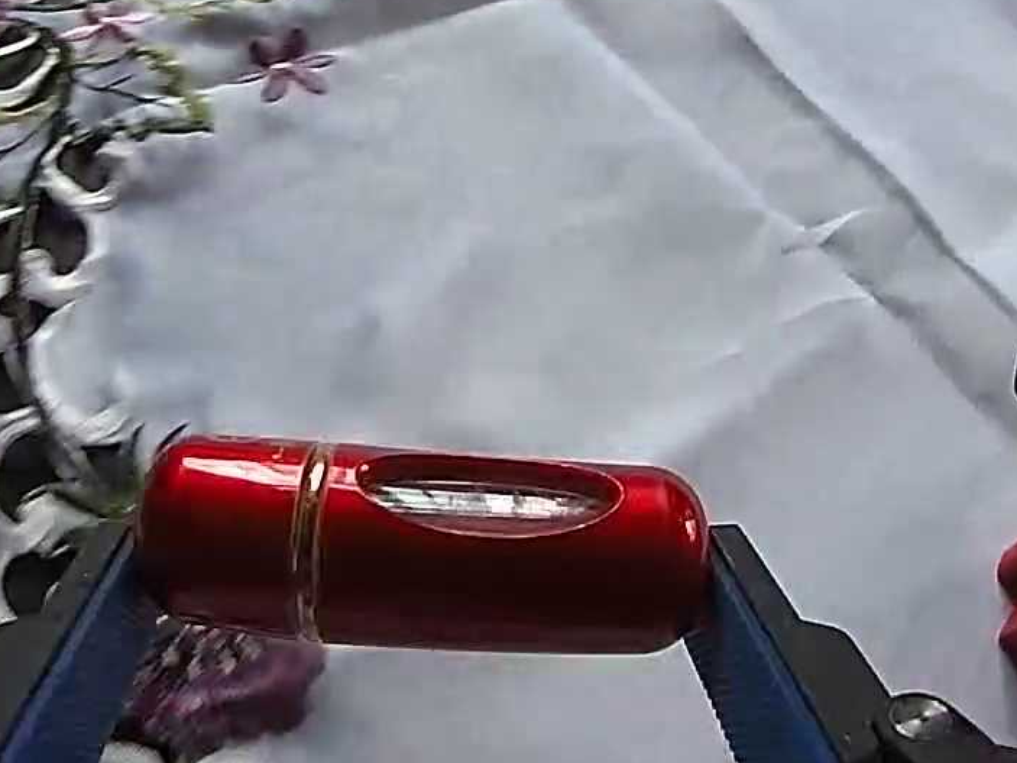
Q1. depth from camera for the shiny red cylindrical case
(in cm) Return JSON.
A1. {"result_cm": 10.1}

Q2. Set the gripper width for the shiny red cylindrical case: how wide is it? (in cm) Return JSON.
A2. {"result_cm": 2.4}

